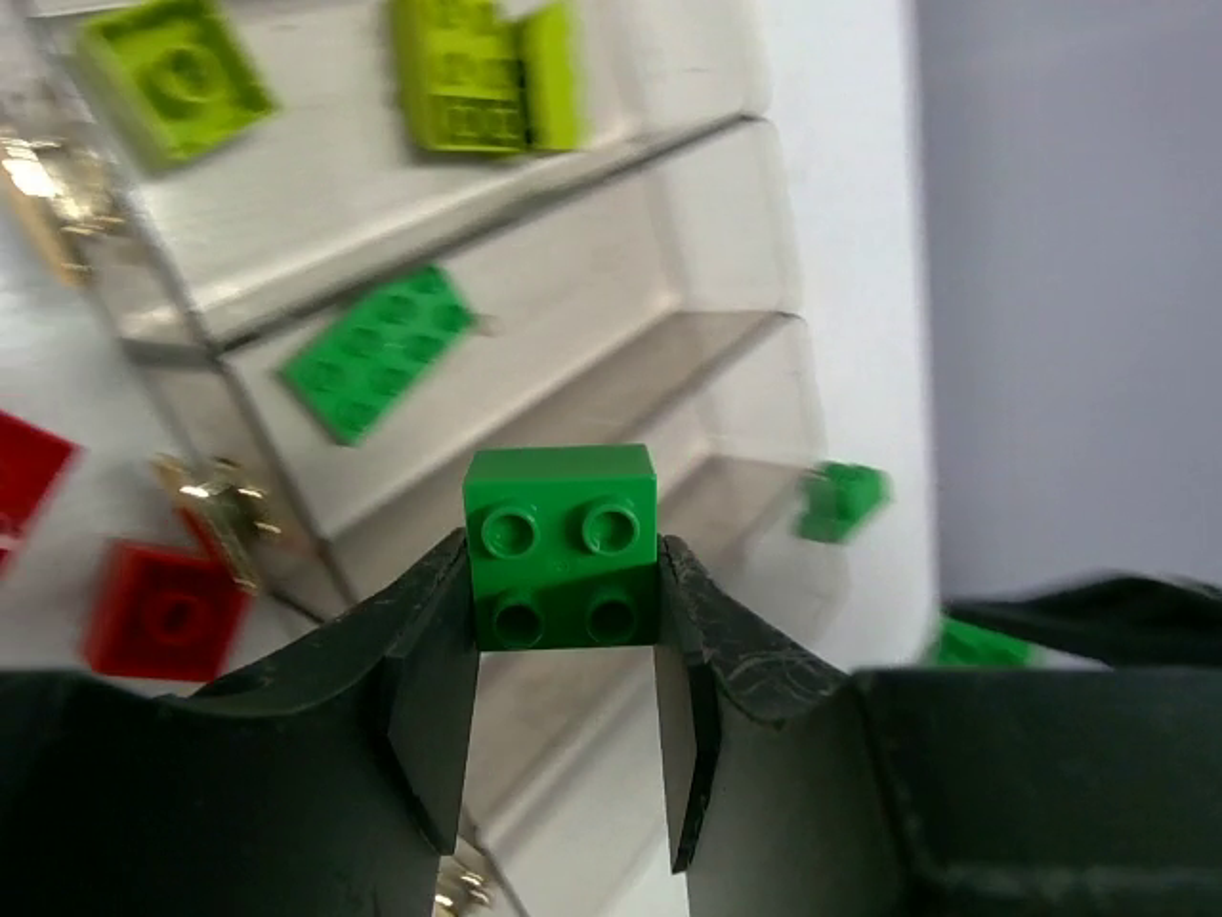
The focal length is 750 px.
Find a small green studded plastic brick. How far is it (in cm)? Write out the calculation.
Position in the image: (396, 333)
Edge pixels: (350, 311), (413, 383)
Size in pixels = sqrt((413 - 350)^2 + (383 - 311)^2) = 96 px
Actual size ≈ 3.0 cm
Distance = focal length * actual size / size in pixels = 750 * 3.0 / 96 = 23.4 cm
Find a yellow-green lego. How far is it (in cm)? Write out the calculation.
Position in the image: (455, 48)
Edge pixels: (400, 82), (517, 69)
Size in pixels = sqrt((517 - 400)^2 + (82 - 69)^2) = 118 px
Actual size ≈ 3.8 cm
Distance = focal length * actual size / size in pixels = 750 * 3.8 / 118 = 24.2 cm
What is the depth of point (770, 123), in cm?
39.4
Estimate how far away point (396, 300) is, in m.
0.237
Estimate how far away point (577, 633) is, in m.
0.132
